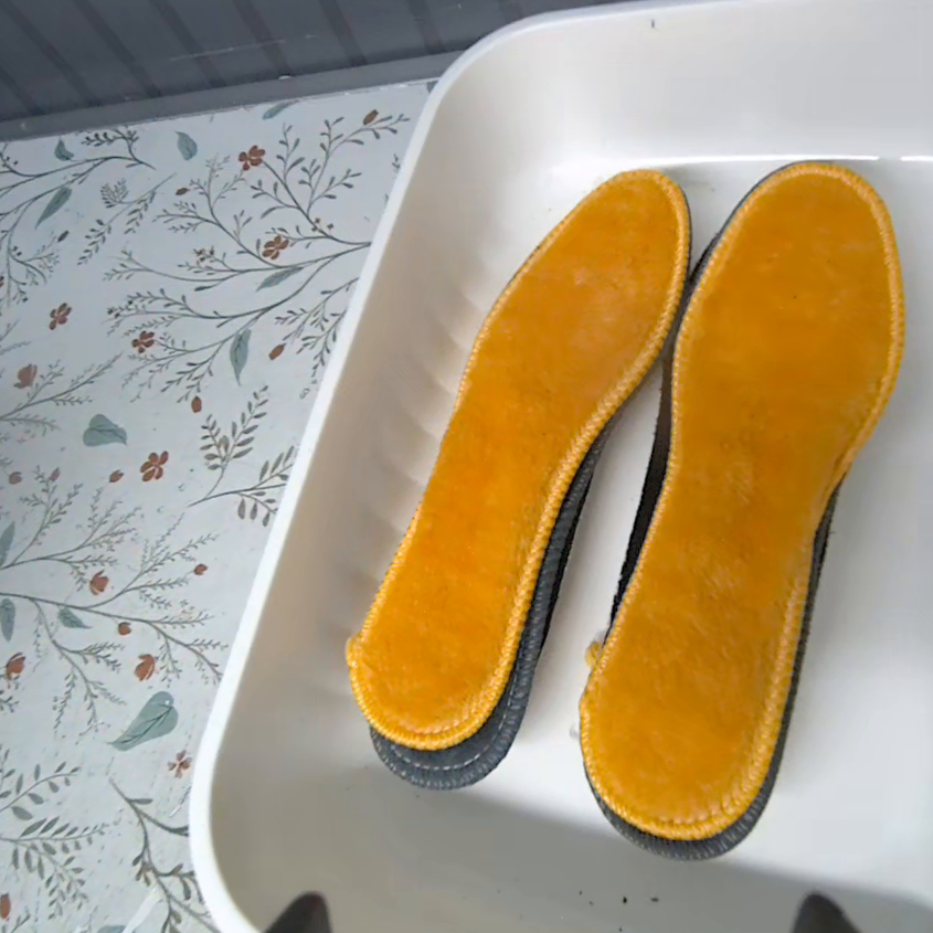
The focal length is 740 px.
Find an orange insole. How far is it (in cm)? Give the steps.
Location: (787, 354)
Edges: (637, 828), (845, 170)
Size in pixels = sqrt((845 - 637)^2 + (828 - 170)^2) = 690 px
Actual size: about 24.2 cm
Distance from the camera = focal length * actual size / size in pixels = 740 * 24.2 / 690 = 26.0 cm
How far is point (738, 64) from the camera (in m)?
0.306
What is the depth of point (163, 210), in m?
0.455
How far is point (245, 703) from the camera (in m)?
0.247
